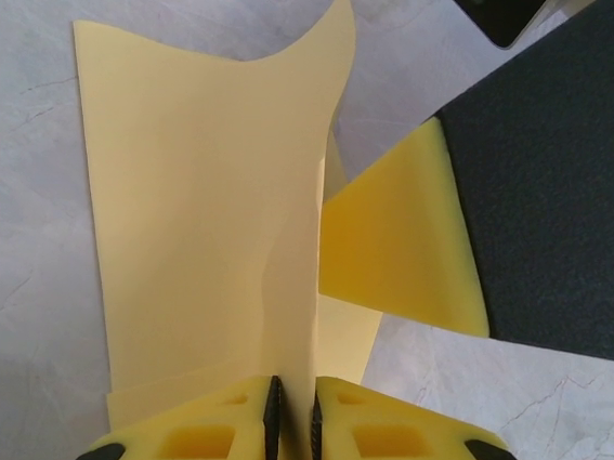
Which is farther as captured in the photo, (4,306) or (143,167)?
(143,167)

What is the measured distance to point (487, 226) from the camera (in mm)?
64

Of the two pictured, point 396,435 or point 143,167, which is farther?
point 143,167

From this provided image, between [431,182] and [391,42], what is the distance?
0.586 ft

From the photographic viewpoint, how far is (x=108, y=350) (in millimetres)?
97

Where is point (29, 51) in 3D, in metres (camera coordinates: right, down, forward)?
(-0.073, -0.047, 0.108)

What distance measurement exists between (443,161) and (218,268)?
75mm

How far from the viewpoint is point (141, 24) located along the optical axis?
0.434 ft

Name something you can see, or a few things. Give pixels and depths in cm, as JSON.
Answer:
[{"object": "sheet", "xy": [188, 193], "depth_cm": 12.3}]

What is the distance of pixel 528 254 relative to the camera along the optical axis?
0.204 ft

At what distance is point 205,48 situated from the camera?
0.474 ft

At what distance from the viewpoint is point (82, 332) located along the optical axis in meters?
0.094

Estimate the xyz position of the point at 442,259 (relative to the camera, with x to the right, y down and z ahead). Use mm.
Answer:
(21, 5, 66)

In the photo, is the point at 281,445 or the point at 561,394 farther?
the point at 561,394

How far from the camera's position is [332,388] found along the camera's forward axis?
0.267ft

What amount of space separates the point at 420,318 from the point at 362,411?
0.062ft

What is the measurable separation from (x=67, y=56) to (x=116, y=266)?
6.1 centimetres

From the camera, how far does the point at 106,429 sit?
0.091 metres
